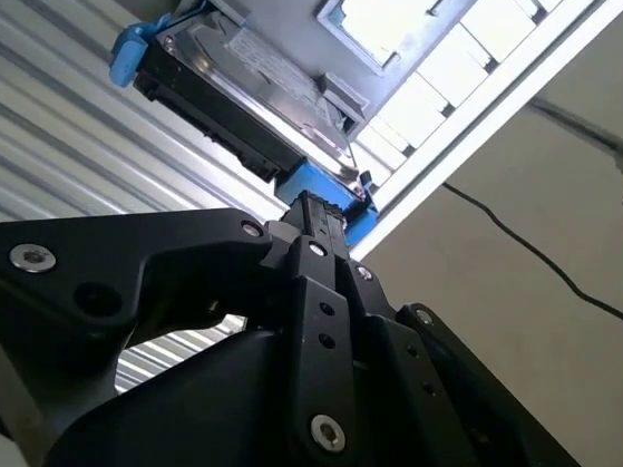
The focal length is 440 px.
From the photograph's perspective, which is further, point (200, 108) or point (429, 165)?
point (429, 165)

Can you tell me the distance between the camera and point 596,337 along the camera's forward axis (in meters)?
1.495

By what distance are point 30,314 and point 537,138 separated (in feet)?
3.924

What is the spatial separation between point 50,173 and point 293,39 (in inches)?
8.28

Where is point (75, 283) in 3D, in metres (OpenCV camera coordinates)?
(-0.038, 0.008, 0.070)

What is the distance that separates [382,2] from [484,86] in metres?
0.099

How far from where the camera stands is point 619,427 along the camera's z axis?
179.8 centimetres

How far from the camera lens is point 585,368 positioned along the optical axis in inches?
62.33

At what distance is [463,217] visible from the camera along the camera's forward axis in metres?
1.235

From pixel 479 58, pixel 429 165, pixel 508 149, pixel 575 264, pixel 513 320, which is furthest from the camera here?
pixel 513 320

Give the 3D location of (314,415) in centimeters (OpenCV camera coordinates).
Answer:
(0.0, 2.8, 6.7)

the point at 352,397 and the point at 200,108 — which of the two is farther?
the point at 200,108

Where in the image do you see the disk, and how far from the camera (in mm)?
(243, 81), 170 mm

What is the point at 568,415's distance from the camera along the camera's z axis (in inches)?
68.40

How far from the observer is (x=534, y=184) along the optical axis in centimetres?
114.9

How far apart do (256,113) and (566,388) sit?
186.8 cm

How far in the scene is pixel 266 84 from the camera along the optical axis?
189mm

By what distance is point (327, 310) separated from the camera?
0.316ft
